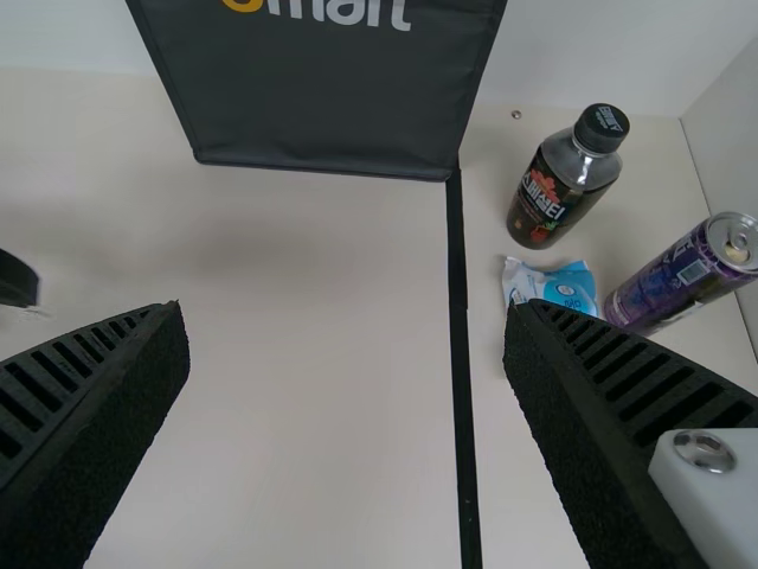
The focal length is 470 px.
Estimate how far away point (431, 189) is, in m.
0.530
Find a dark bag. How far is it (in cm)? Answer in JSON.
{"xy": [322, 85], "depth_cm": 42.6}
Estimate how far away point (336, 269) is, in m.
0.478
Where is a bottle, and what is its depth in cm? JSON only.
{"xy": [575, 166], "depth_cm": 40.1}
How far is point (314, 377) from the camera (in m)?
0.430
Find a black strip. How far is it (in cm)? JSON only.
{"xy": [456, 245], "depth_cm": 50.4}
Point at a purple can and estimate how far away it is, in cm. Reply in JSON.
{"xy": [712, 261], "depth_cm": 35.2}
